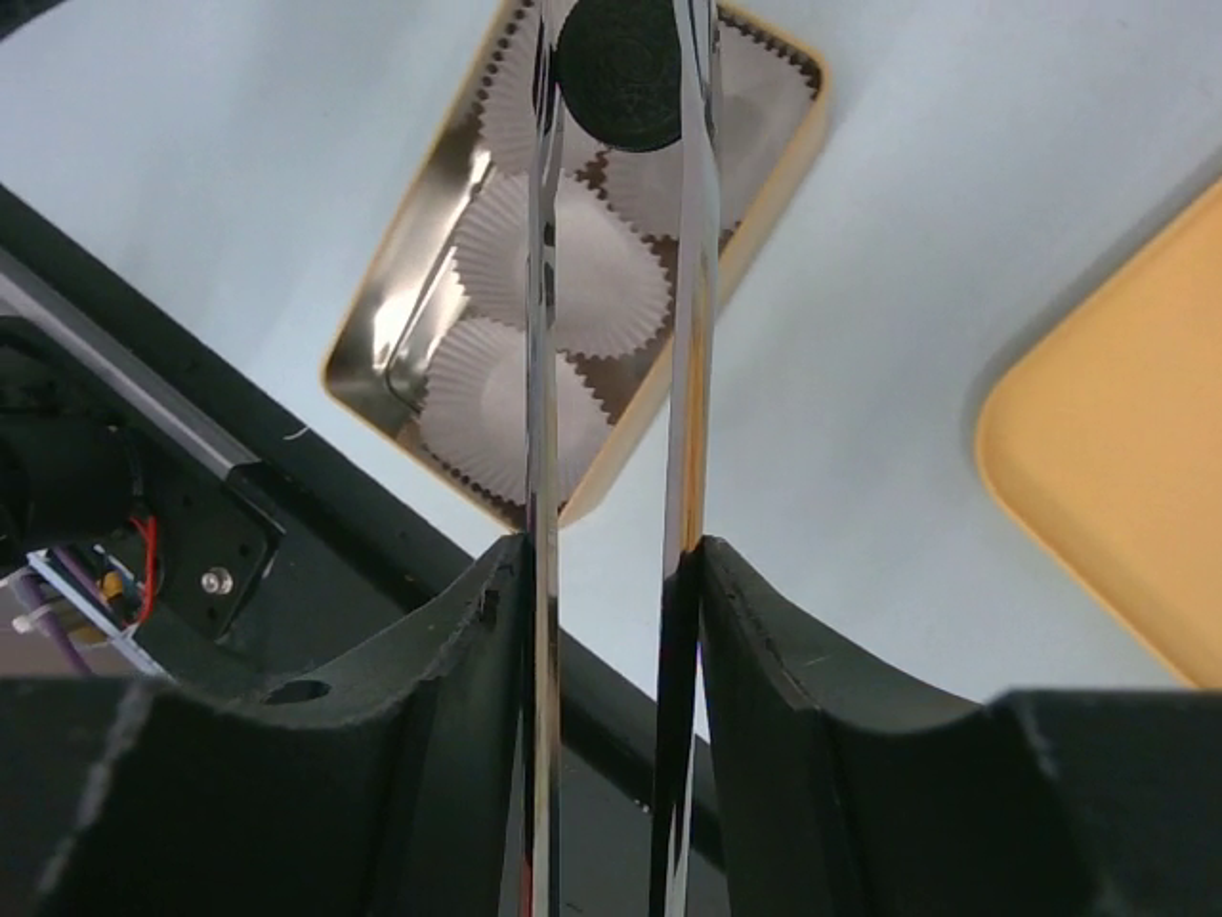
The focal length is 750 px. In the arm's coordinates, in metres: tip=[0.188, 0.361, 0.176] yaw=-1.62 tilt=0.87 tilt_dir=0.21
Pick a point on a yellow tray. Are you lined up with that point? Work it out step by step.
Yellow tray: at (1100, 430)
Spot straight below the gripper: (733, 483)
Error right in the image ≈ 0.129 m
Error up in the image ≈ 0.020 m
Image right, in the arm's axes = (cos(yaw), sin(yaw)) = (cos(-1.62), sin(-1.62)) = (-0.049, -0.999)
Image up, in the arm's axes = (-sin(yaw), cos(yaw)) = (0.999, -0.049)
Move = error right × image right + error up × image up = 0.129 × (-0.049, -0.999) + 0.020 × (0.999, -0.049) = (0.014, -0.130) m
Goal = tip + move = (0.188, 0.361) + (0.014, -0.130) = (0.202, 0.231) m
Length of the move = √(0.014² + (-0.130)²) = 0.131 m
Lined up (within 0.02 m)? 0.131 ≥ 0.02, so no
